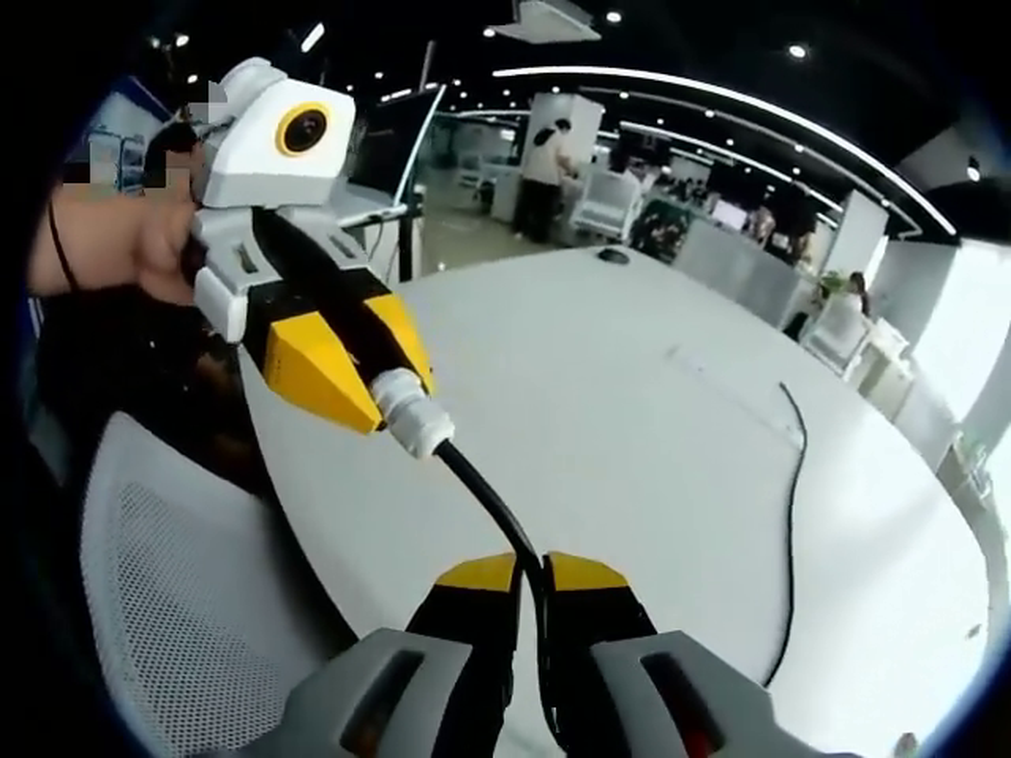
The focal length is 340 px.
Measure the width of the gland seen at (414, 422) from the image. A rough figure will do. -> 2 cm.
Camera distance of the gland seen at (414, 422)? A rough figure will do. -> 10 cm.
